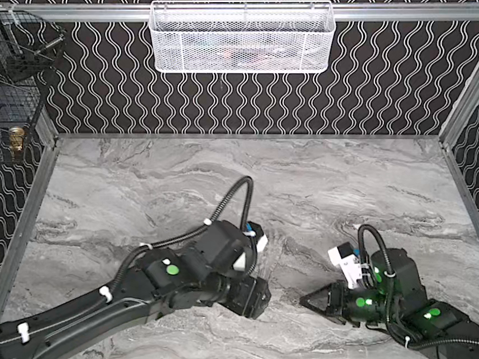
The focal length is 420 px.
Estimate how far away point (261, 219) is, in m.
1.048
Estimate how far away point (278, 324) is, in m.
0.882
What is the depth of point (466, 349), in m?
0.558
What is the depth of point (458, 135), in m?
1.220
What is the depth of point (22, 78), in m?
0.939
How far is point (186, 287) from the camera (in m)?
0.541
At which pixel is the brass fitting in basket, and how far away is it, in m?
(16, 132), 0.824 m
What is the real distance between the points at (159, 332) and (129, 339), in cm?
6.3
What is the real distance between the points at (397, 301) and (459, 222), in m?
0.523
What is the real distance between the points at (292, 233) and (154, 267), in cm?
53.5
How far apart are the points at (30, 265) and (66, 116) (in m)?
0.453
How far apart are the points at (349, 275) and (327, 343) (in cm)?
19.3
